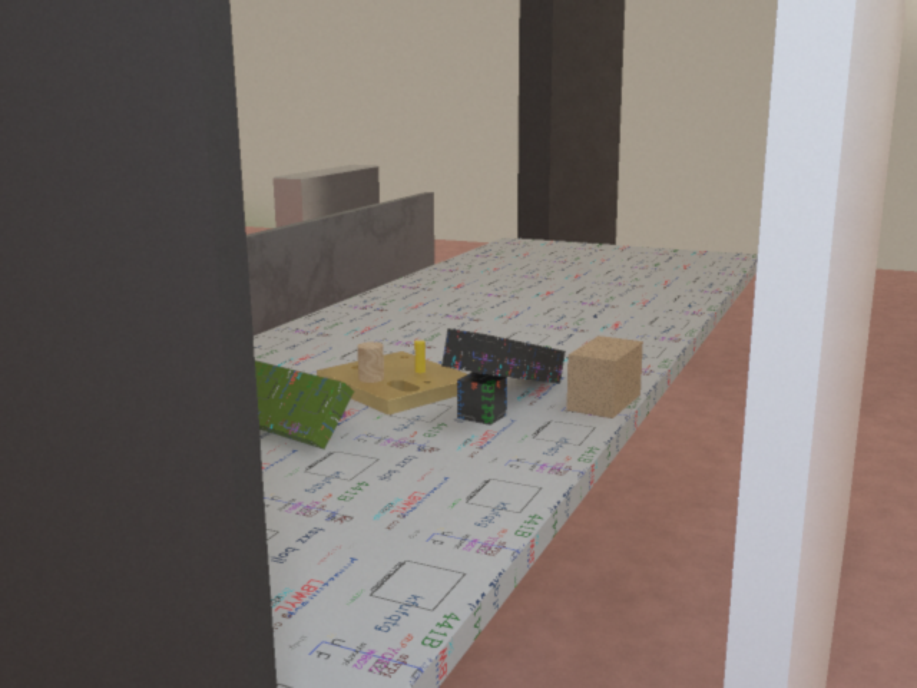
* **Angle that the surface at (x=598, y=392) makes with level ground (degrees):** 90
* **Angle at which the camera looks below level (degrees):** 16
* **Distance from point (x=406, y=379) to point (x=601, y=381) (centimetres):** 24.5
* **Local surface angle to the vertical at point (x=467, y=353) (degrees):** 19
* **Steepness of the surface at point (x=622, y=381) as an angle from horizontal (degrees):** 90
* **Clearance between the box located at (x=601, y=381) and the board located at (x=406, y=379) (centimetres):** 12.7
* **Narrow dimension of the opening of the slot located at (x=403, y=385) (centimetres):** 2.6
